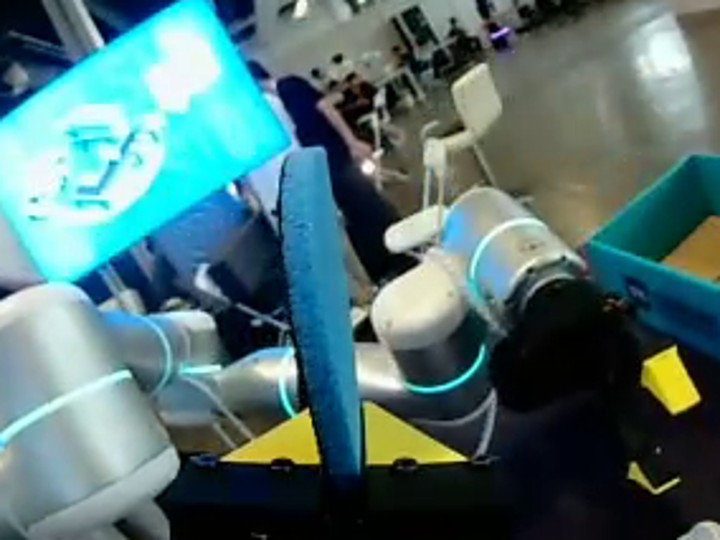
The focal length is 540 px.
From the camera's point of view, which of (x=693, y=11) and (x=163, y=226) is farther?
(x=693, y=11)

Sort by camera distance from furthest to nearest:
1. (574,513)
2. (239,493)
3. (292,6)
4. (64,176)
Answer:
(292,6) → (64,176) → (574,513) → (239,493)

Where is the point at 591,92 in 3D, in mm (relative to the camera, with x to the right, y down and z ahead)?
(2133, -1569, 4351)

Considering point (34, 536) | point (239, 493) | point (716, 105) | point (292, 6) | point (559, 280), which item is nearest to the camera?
point (239, 493)

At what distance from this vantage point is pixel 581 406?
0.72 metres

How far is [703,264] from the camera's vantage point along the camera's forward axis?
2.580 feet

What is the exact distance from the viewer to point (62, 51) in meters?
5.12

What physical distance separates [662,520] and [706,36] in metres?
5.10

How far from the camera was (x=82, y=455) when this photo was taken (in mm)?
321

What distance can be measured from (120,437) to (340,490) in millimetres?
316

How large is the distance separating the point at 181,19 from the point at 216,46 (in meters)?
0.16

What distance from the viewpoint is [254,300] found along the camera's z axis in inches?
109.80

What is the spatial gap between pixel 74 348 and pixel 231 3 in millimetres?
7184

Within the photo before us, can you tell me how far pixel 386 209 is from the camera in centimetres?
302.6

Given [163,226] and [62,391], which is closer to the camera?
[62,391]

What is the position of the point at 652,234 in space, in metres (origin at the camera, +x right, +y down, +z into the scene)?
(0.522, -0.051, 0.850)

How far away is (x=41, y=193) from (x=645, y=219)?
1.81 m

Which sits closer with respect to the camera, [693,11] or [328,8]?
[693,11]

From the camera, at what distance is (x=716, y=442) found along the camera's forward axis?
525 mm

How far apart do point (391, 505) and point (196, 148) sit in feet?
5.84

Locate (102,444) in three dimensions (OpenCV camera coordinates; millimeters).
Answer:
(-179, 128, 332)

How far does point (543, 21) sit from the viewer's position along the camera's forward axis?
656.5cm

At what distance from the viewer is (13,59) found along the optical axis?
493.3 cm
